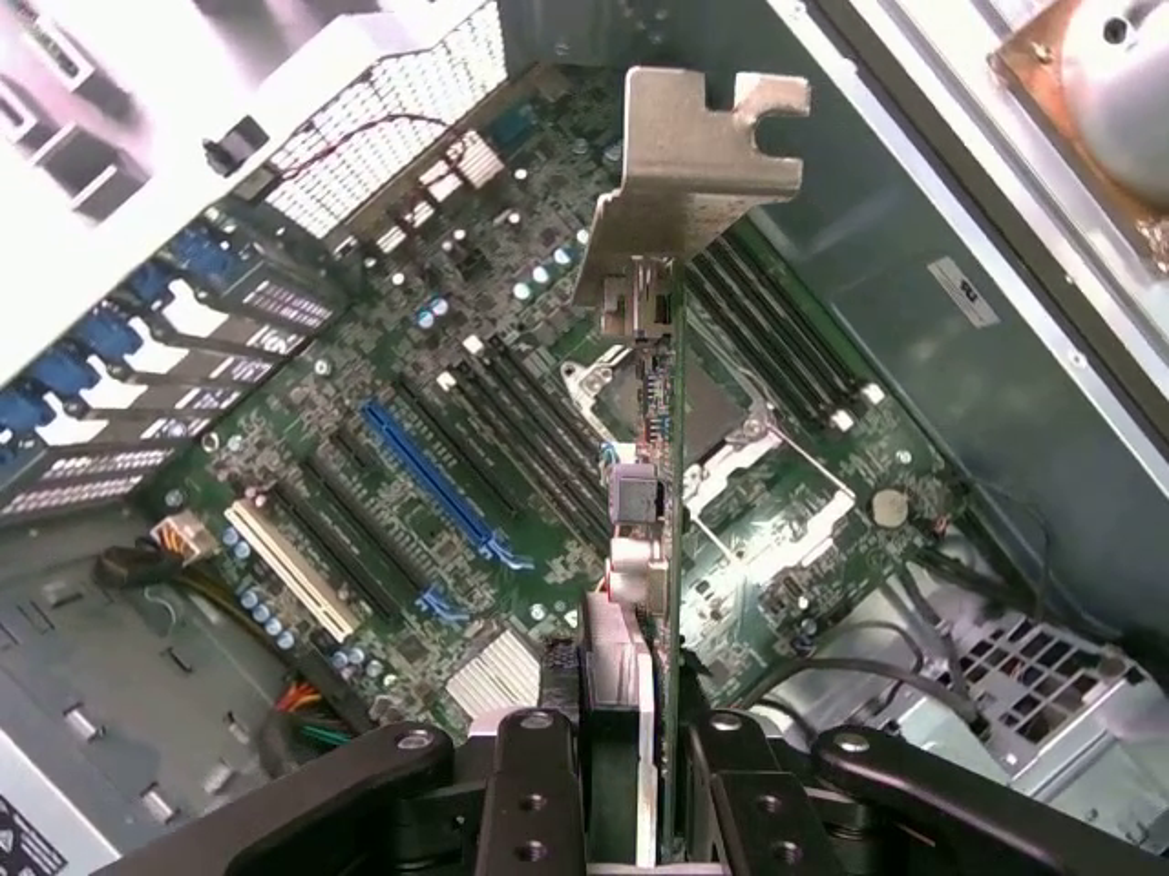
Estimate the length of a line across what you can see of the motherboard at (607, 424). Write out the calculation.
Physical size ≈ 31.3 cm
Edges: (322, 689), (783, 262)
Size in pixels = √((783 - 322)² + (689 - 262)²) = 628 px
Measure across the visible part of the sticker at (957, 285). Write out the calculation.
Physical size ≈ 2.9 cm
Edges: (937, 260), (990, 325)
Size in pixels = √((990 - 937)² + (325 - 260)²) = 84 px
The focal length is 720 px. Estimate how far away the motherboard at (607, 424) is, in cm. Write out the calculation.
Distance = focal length × physical size / size in pixels = 720 × 31.3 / 628 = 35.9 cm
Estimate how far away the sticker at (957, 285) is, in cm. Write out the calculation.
Distance = focal length × physical size / size in pixels = 720 × 2.9 / 84 = 24.9 cm
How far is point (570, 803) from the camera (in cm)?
8.4
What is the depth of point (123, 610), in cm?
30.2
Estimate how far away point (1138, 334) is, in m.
0.395
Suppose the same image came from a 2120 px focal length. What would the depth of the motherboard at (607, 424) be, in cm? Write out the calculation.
Distance = focal length × physical size / size in pixels = 2120 × 31.3 / 628 = 105.7 cm
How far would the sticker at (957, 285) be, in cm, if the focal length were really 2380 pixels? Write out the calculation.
Distance = focal length × physical size / size in pixels = 2380 × 2.9 / 84 = 82.2 cm
